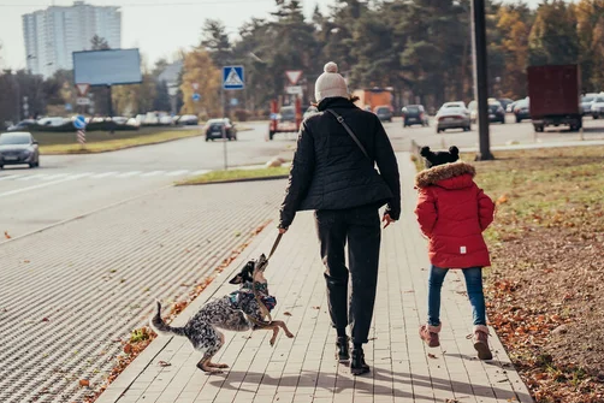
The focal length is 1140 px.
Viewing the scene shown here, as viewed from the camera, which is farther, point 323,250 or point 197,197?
point 197,197

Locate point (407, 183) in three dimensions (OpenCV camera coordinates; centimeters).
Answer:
(220, -38, 2385)

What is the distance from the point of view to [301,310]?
9.24 m

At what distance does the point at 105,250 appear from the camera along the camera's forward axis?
15.1 meters

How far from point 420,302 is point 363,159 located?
9.30ft

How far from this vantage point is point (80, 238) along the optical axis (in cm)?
1678

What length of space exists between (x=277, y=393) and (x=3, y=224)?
14890mm

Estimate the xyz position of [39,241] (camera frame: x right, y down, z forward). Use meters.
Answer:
(-3.87, 0.58, 16.77)

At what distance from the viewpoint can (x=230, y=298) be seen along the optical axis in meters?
7.17

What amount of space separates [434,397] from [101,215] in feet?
50.0

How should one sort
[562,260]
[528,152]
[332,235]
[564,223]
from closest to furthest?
[332,235]
[562,260]
[564,223]
[528,152]

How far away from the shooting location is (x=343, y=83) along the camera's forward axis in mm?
7014

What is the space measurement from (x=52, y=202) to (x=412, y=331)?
18.1 meters

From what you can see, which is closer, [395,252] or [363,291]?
[363,291]

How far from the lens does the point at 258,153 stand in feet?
152

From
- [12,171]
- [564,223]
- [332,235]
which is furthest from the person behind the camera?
[12,171]

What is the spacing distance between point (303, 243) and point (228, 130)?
48.4 m

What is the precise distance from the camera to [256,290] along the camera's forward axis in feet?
23.3

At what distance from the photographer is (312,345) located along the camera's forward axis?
7.81 m

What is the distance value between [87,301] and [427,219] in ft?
15.3

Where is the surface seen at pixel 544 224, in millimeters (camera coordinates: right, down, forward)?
(3093, 292, 14539)

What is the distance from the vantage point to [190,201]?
23.3 m
